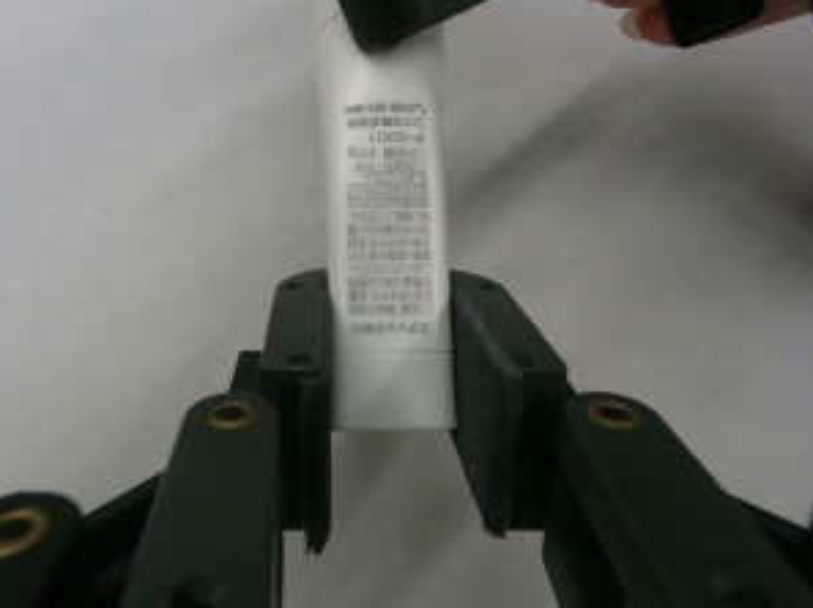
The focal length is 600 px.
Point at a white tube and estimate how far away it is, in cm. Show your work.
Pixel: (381, 86)
Edge pixels: (379, 53), (392, 428)
Size in the image = sqrt((392 - 379)^2 + (428 - 53)^2) = 375 px
Actual size: about 5.9 cm
Distance = focal length * actual size / size in the image = 600 * 5.9 / 375 = 9.4 cm
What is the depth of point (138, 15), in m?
0.220
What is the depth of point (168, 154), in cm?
17.6
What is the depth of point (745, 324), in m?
0.142
